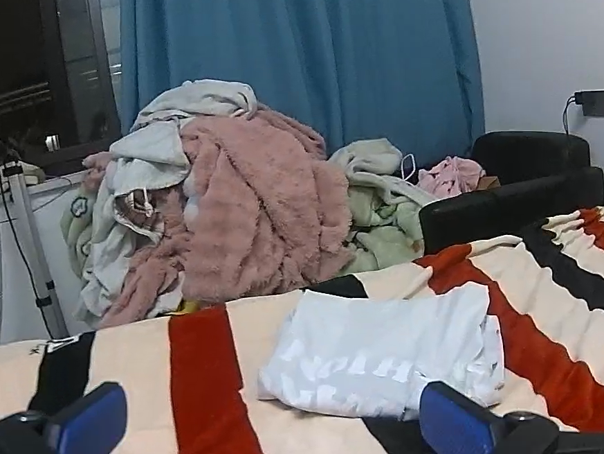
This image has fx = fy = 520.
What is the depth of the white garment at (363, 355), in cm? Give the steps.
True size ≈ 26.9 cm
Opposite edges: (269, 360), (502, 348)
Size in the image = sqrt((502 - 269)^2 + (360 - 348)^2) = 233 px
Depth = focal length * true size / size in the image = 520 * 26.9 / 233 = 60.0 cm
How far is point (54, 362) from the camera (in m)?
0.69
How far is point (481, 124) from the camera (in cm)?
204.0
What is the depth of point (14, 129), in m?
1.75
